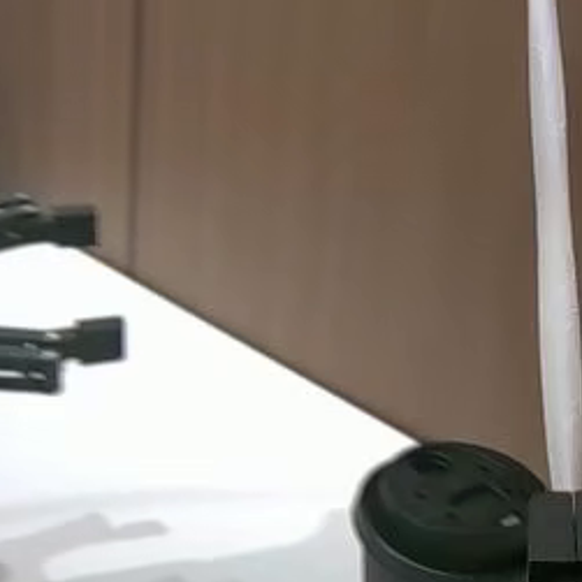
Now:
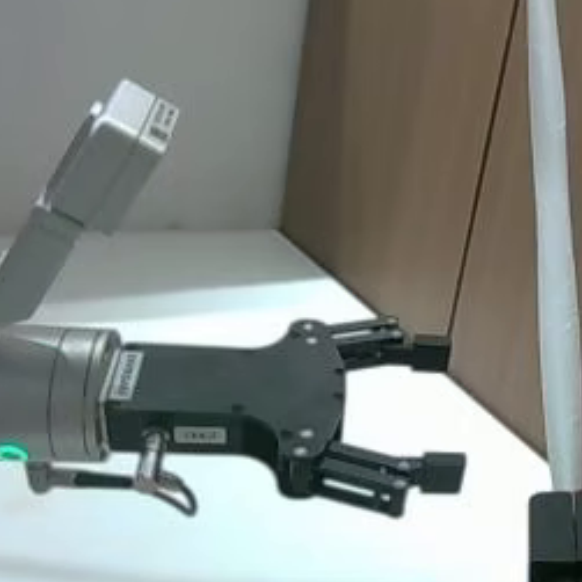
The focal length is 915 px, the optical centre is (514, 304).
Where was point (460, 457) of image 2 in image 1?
[116, 321]
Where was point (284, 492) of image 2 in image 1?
out of view
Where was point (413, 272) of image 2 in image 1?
[82, 177]
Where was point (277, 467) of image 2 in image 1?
out of view
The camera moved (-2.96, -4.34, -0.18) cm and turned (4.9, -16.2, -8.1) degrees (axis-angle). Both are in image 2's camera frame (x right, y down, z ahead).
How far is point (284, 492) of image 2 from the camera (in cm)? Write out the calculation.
Same point in image 1: out of view, so can't triangulate
Depth by eye ≈ 38.4 cm
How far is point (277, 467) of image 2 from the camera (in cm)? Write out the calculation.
Same point in image 1: out of view, so can't triangulate
Depth by eye ≈ 38.3 cm
